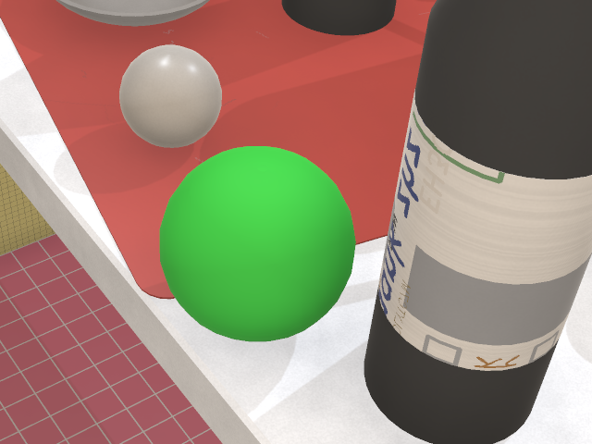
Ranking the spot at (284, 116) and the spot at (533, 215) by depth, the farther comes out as the spot at (284, 116).
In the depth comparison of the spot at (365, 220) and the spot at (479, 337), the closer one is the spot at (479, 337).
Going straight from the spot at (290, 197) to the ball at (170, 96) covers 10.7 cm.
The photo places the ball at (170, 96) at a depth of 40.0 cm.
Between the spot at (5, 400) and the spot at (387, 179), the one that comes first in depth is the spot at (387, 179).
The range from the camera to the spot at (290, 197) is 31.5 cm.
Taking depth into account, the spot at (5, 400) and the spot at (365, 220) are 85.9 cm apart.
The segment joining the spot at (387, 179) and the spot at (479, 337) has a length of 14.5 cm.
